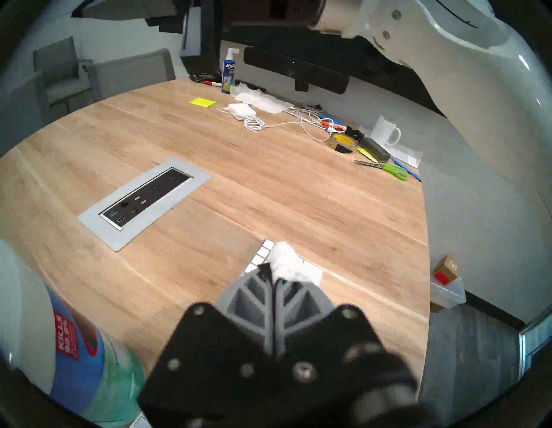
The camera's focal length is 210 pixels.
Which object has the greater depth, pixel column 163, row 108 or pixel column 104, row 211?

It's pixel column 163, row 108.

Quick one: depth of pixel column 431, row 254? (in mm)

Its depth is about 1175 mm.

What is the depth value of pixel column 124, row 266? (in mm)

About 282 mm from the camera.

What's the spatial distance between pixel column 142, row 179 and pixel column 104, row 211? (in mm)

My estimate is 108 mm.

What is the distance between pixel column 431, row 254 and pixel column 151, row 211, measured point to point? (in mm)

Approximately 1456 mm.

I'm trying to tell which is farther from the camera, pixel column 340, row 220 or pixel column 151, row 211.

That would be pixel column 340, row 220.

How far back from the lens is pixel column 142, row 179? (in mm)

It's 416 mm away.

How far apart, point to point, are pixel column 340, row 220 and pixel column 163, row 108? (in mm)

It comes to 693 mm.

